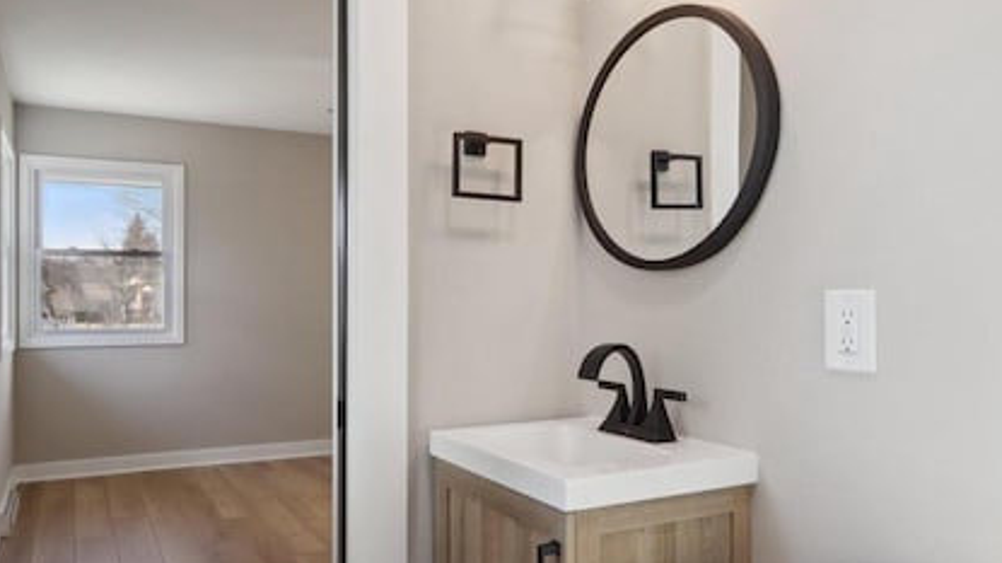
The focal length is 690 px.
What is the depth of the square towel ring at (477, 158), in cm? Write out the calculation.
Opposite edges: (451, 166), (523, 166)
Physical size ≈ 16.5 cm
Apparent size = 523 − 451 = 72 px
Distance from the camera = focal length × physical size / apparent size = 690 × 16.5 / 72 = 158.1 cm
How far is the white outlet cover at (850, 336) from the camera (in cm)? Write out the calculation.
Opposite edges: (850, 288), (852, 373)
Physical size ≈ 14.0 cm
Apparent size = √((852 − 850)² + (373 − 288)²) = 85 px
Distance from the camera = focal length × physical size / apparent size = 690 × 14.0 / 85 = 113.6 cm
